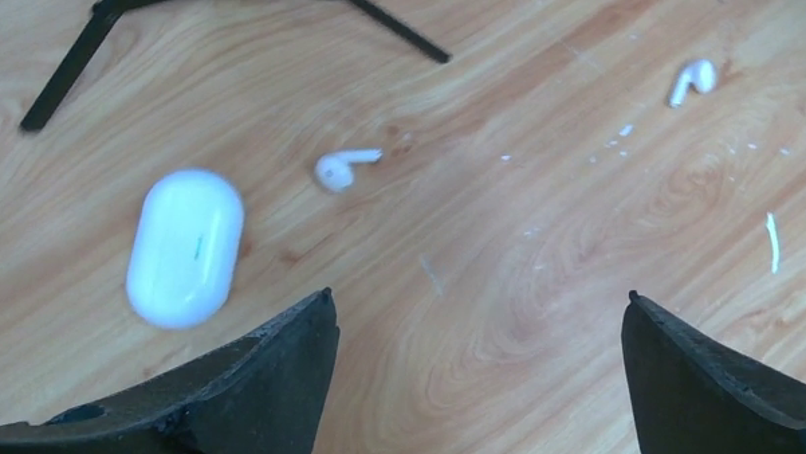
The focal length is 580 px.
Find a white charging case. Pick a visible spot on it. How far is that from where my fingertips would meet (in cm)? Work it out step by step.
Where the fingertips would meet: at (479, 304), depth ≈ 14.9 cm
White charging case: at (188, 234), depth ≈ 23.7 cm
Forward = object depth − fingertip depth = 23.7 − 14.9 = 8.8 cm
Right of the fingertips ≈ -12.1 cm
Down from the fingertips ≈ -1.8 cm
Straight-line distance = √(forward² + right² + down²) = √(8.8² + (-12.1)² + (-1.8)²) = 15.1 cm
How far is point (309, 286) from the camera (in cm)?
26.8
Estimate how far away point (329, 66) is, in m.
0.28
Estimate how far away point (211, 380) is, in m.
0.09
